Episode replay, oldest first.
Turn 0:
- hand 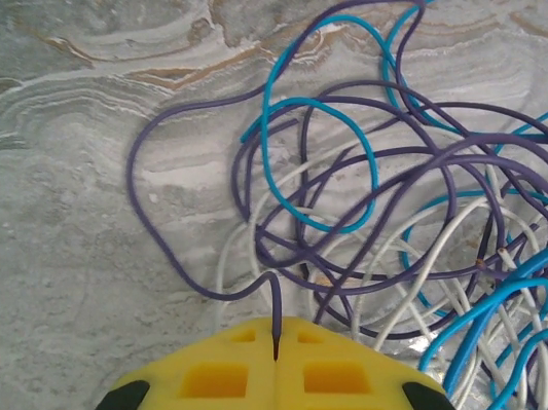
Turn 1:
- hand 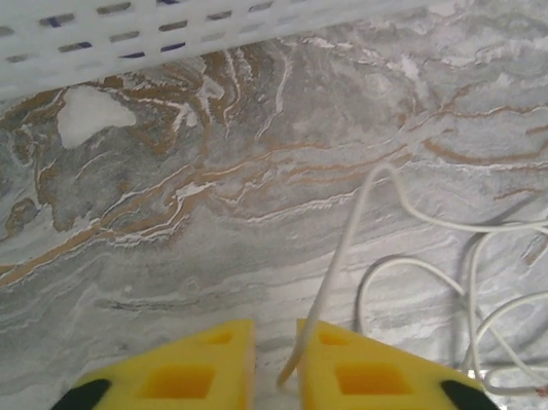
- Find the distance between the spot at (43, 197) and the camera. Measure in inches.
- It's about 4 in away.
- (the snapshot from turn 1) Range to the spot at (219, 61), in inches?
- 5 in or so.
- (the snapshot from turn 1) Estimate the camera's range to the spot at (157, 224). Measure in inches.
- The depth is 4 in.
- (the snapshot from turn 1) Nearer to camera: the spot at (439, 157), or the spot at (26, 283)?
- Looks like the spot at (26, 283).
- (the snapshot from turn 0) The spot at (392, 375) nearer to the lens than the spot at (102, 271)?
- yes
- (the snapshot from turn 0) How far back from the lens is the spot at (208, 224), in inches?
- The spot at (208, 224) sits about 5 in away.
